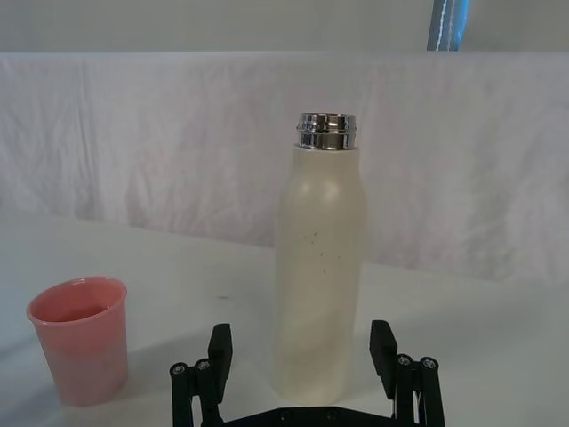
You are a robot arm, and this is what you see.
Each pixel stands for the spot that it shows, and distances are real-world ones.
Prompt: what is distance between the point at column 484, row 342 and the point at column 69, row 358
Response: roughly 381 millimetres

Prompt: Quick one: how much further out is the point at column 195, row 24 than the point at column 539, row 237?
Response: roughly 323 millimetres

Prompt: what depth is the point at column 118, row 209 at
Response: roughly 730 millimetres

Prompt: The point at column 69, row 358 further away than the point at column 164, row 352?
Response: no

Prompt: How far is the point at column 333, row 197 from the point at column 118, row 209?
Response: roughly 631 millimetres

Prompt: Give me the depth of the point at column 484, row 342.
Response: roughly 363 millimetres

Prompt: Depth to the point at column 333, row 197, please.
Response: roughly 229 millimetres

